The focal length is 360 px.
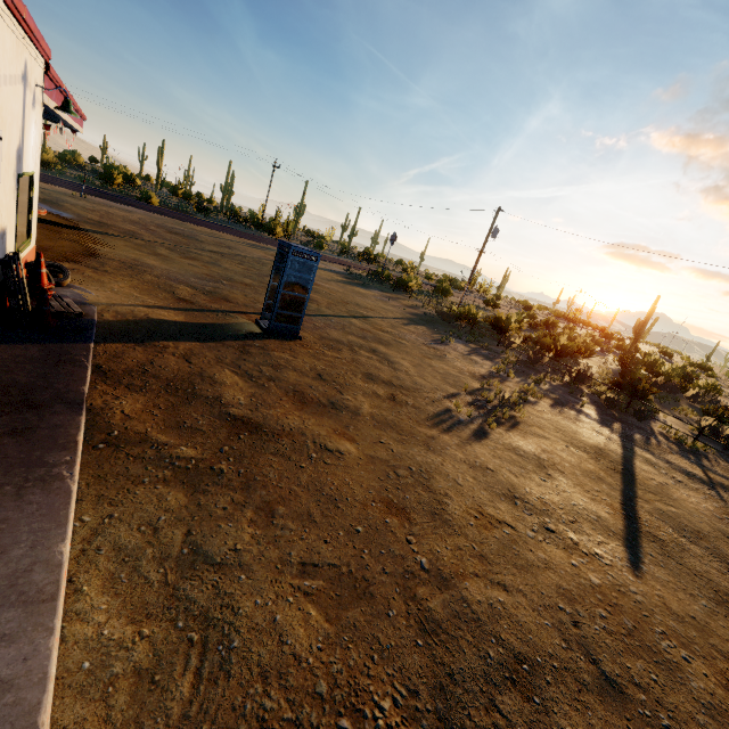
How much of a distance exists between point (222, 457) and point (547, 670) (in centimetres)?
453

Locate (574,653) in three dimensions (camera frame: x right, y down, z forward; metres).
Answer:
(2.31, 3.18, 4.01)

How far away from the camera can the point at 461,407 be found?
10570 mm

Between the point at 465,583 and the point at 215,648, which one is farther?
the point at 465,583

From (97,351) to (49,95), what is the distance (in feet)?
24.0

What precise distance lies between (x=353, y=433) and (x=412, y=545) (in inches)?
107

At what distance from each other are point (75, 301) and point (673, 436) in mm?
21353

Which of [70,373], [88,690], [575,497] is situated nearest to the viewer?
[88,690]

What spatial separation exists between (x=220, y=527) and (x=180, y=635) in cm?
113

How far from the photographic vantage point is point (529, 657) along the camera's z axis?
376 centimetres

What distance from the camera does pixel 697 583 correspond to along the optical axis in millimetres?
6156

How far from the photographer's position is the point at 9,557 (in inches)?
122

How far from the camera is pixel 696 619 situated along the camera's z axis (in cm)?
526

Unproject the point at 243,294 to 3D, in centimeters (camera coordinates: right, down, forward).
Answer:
(-489, -282, 1469)

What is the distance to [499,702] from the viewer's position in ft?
10.7

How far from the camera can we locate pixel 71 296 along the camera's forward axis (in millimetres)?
8844

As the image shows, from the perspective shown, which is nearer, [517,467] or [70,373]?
[70,373]

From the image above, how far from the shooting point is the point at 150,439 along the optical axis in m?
5.11

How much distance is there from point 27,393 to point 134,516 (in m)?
2.82

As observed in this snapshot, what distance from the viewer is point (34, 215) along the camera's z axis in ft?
28.6

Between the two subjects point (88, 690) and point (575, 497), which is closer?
point (88, 690)

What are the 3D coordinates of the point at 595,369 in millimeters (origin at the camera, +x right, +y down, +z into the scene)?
(17462, 388, 27594)

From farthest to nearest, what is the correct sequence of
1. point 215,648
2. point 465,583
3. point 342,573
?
point 465,583 → point 342,573 → point 215,648
